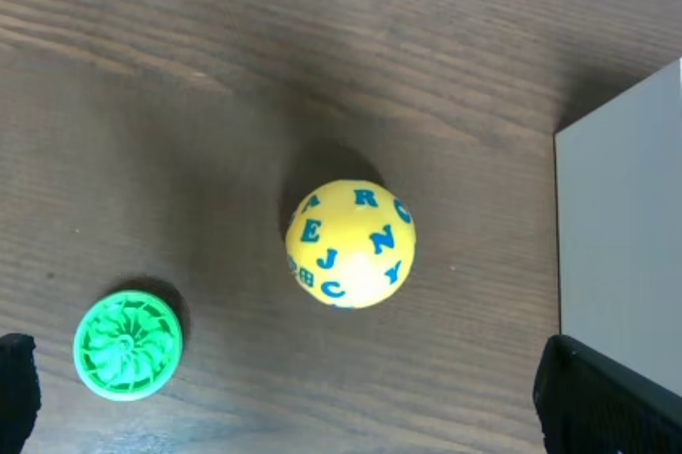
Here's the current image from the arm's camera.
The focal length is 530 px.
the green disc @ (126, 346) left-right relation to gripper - left
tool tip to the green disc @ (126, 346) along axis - 5 inches
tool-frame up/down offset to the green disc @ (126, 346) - down: 4 inches
